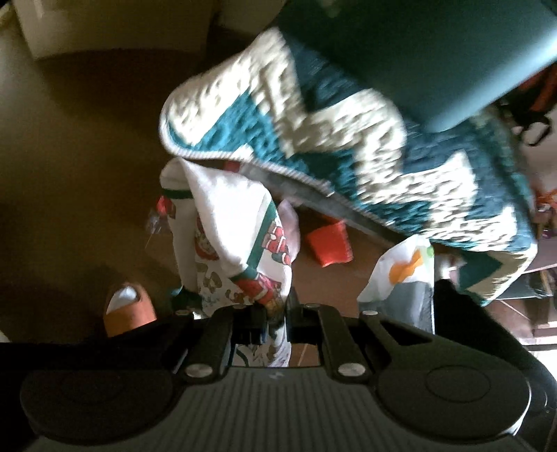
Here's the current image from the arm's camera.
Behind the surface at column 171, row 443, at a greater camera distance, sits the surface at column 467, row 201, by 0.263 meters.
Of the pair the teal pillow at column 417, row 52 and the orange slipper at column 127, row 309, the one farther out is the orange slipper.
From the viewpoint, the surface at column 480, row 119 is farther than the surface at column 450, row 138 by approximately 0.077 meters.
The 3D distance between the teal pillow at column 417, row 52 and the white printed paper wrapper at column 403, row 281 comes to 0.216 meters.
Out of the white printed paper wrapper at column 403, row 281 and the surface at column 164, row 74, closest to the camera is the white printed paper wrapper at column 403, row 281.
Between the surface at column 215, row 101 and the surface at column 156, row 97, the one that comes first in depth is the surface at column 215, row 101.
